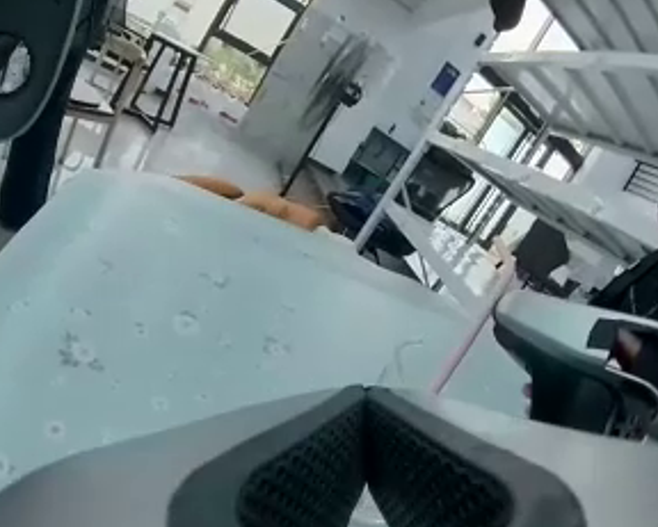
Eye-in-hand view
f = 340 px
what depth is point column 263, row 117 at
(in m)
It's about 3.882 meters away.
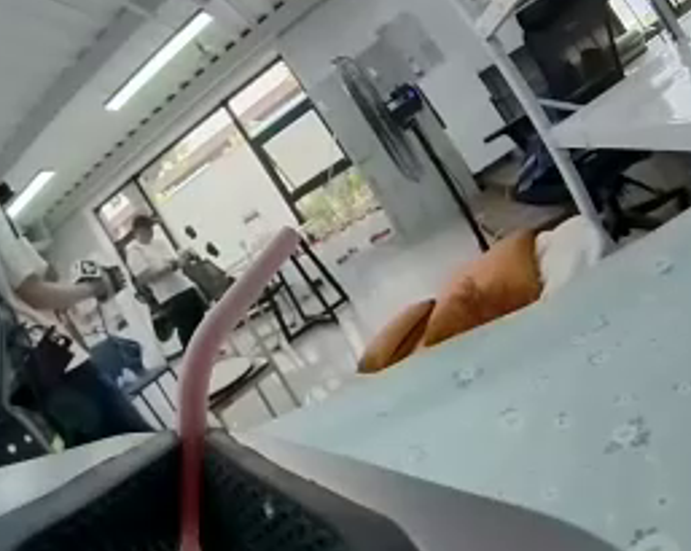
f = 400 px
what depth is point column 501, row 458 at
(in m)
It's about 0.285 meters away.
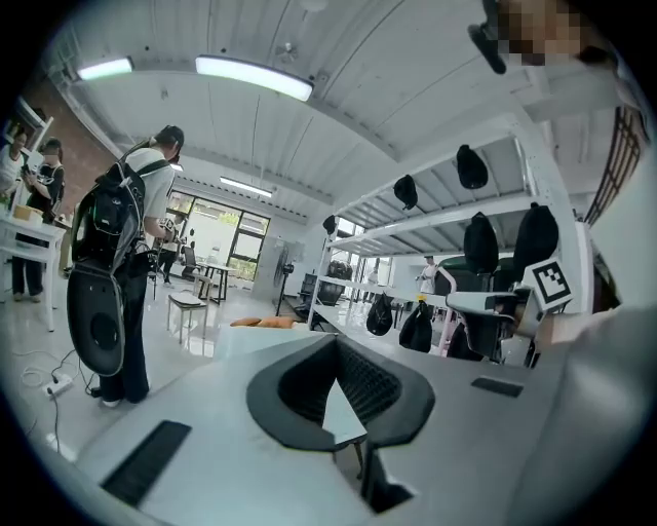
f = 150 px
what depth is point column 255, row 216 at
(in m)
It's about 4.521 meters away.
